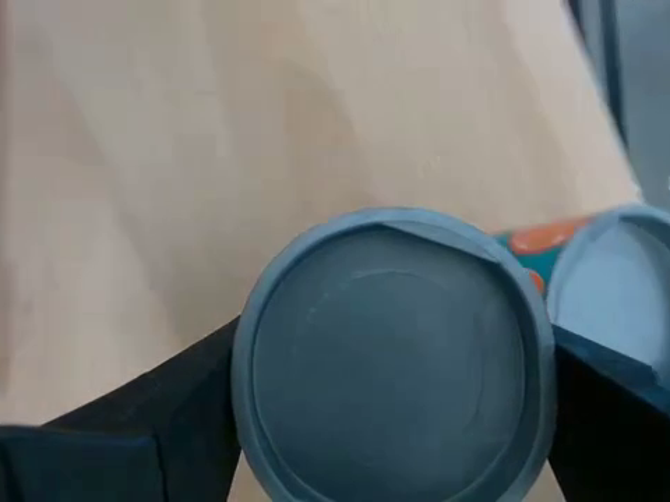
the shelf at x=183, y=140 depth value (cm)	28.8
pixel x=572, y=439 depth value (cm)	8.1
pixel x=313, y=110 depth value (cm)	31.5
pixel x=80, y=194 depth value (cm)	27.0
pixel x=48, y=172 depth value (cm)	26.6
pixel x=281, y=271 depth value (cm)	9.1
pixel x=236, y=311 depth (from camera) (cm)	28.9
